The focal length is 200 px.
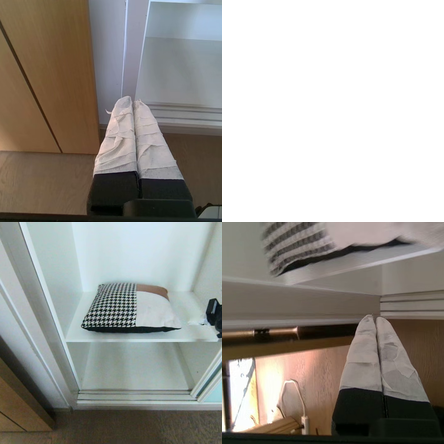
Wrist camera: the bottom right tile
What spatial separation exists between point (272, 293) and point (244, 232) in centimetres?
16.5

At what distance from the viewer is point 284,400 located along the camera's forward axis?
6.384 ft

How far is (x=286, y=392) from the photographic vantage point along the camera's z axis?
189.4 centimetres

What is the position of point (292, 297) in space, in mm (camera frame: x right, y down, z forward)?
(-124, -110, 642)

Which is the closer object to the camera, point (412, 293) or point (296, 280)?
point (296, 280)

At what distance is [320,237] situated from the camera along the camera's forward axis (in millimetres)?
275

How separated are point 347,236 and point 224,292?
0.42m

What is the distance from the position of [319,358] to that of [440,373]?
0.83 m

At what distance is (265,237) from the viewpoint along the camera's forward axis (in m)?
0.40

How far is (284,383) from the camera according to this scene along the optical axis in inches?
75.73

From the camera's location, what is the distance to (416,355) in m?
0.83

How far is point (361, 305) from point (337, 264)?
18.80 inches

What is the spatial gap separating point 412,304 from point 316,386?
0.99 metres

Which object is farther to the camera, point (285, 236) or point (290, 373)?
point (290, 373)

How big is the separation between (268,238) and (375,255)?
0.737 feet

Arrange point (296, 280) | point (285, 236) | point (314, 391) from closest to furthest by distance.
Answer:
point (285, 236), point (296, 280), point (314, 391)

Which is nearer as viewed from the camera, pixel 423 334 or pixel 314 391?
pixel 423 334

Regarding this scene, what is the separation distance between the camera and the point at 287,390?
1875 mm

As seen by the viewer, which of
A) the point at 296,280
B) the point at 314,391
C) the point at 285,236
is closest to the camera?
the point at 285,236

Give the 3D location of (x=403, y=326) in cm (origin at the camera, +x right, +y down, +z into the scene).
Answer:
(31.8, -2.9, 87.0)

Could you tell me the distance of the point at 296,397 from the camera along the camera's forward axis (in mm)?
1748

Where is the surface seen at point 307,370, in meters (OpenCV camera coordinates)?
(-0.188, 0.287, 1.558)

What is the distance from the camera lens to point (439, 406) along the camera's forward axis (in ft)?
2.50
